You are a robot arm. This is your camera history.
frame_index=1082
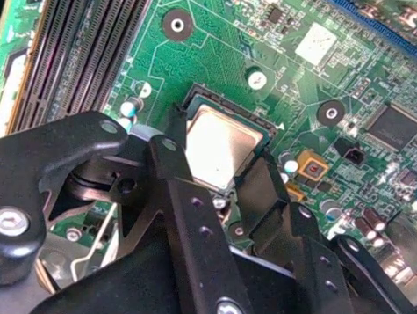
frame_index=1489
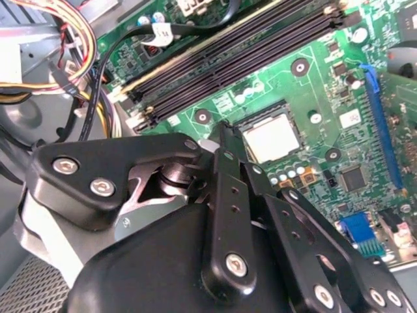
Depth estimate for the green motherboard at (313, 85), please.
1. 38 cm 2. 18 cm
2
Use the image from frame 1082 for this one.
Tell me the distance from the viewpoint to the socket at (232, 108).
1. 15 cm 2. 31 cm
1
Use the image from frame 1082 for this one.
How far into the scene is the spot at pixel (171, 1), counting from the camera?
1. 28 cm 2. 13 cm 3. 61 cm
2
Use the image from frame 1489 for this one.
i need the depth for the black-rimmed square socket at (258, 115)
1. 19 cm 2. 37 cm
1
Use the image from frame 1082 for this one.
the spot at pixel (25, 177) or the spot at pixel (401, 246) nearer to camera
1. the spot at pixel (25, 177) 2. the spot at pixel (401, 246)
1
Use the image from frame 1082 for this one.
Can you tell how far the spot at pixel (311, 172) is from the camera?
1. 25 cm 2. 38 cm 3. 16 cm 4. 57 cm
3
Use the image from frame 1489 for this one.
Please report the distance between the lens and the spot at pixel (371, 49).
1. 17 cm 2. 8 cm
1
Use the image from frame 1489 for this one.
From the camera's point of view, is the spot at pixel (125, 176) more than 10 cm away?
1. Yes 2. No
2
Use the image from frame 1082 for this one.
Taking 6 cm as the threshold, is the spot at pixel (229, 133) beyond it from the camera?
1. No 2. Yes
2
